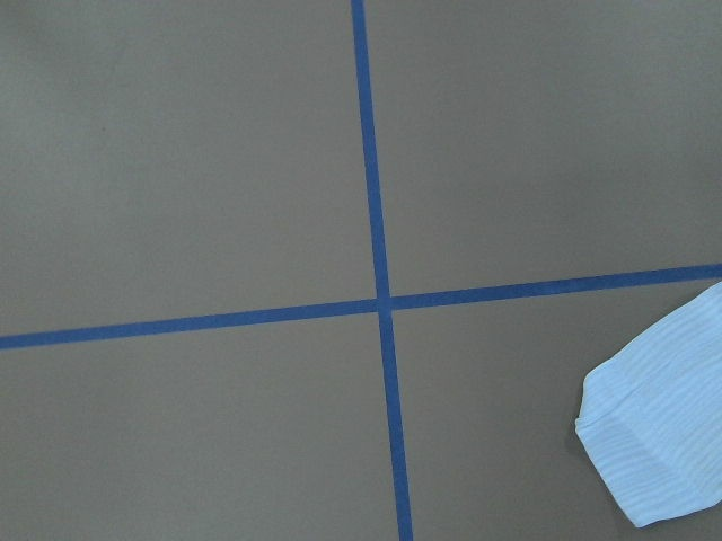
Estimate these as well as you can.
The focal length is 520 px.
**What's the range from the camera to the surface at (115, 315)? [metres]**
0.401 metres

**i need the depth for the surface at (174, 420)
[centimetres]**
39.0 centimetres

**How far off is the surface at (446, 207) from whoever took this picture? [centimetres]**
38.9 centimetres

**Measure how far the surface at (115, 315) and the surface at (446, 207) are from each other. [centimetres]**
26.4 centimetres

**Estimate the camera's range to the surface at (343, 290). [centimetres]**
38.9 centimetres

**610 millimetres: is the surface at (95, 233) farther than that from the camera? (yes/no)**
no

